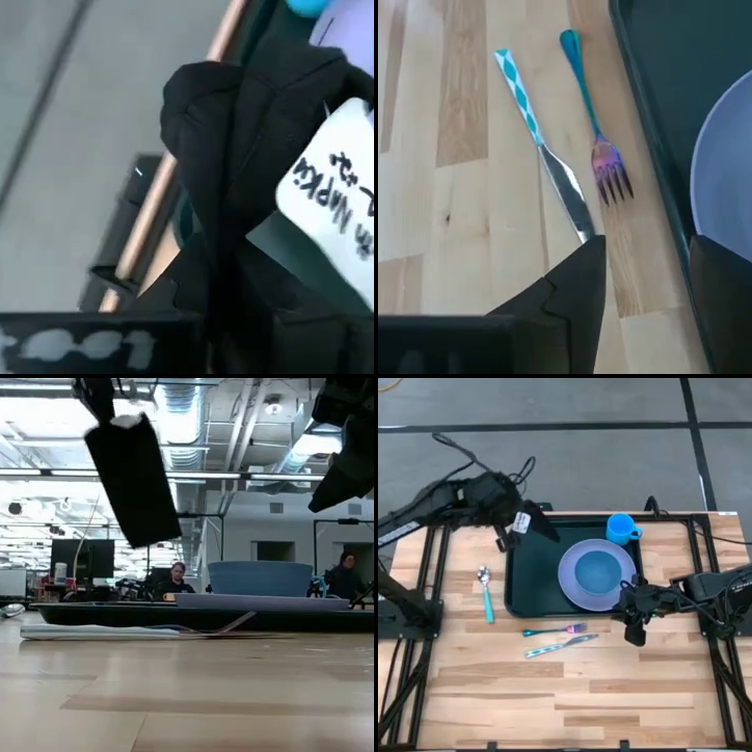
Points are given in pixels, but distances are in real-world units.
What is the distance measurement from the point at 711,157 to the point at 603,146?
90 millimetres

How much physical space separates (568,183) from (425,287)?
13.1cm

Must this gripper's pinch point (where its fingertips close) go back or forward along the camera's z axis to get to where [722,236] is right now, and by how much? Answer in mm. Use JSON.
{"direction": "forward", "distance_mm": 109}

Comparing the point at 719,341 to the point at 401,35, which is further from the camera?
the point at 401,35

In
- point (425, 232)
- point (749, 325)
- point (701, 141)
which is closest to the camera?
point (749, 325)

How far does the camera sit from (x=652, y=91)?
0.29 metres

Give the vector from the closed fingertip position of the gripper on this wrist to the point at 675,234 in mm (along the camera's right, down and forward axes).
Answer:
(51, 14, 124)

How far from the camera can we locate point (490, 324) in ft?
0.12

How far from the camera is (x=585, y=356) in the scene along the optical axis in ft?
0.24

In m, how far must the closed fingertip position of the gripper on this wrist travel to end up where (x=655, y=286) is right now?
0.14

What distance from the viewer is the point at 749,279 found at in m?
0.07

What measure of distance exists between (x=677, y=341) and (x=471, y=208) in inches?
7.31

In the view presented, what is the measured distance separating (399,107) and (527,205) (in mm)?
172

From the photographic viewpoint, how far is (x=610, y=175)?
270 mm

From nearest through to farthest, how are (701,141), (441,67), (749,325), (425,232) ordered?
(749,325), (701,141), (425,232), (441,67)

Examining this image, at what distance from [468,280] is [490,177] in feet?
0.28

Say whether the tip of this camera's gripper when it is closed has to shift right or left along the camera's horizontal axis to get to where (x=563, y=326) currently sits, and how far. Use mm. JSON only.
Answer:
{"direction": "left", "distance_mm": 27}

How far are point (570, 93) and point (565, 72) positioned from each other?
1.04 inches

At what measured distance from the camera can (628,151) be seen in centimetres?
27.8

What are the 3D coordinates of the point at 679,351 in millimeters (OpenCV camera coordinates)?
(74, 107, 209)

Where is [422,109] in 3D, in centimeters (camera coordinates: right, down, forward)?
(-13.3, -7.3, 34.3)

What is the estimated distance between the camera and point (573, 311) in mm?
62

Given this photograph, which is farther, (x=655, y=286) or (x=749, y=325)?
(x=655, y=286)

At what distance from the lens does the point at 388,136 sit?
0.34m

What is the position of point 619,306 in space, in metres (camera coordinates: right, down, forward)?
(0.038, 0.082, 0.229)

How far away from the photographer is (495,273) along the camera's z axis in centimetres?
25.8

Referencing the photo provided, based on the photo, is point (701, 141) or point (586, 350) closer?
point (586, 350)
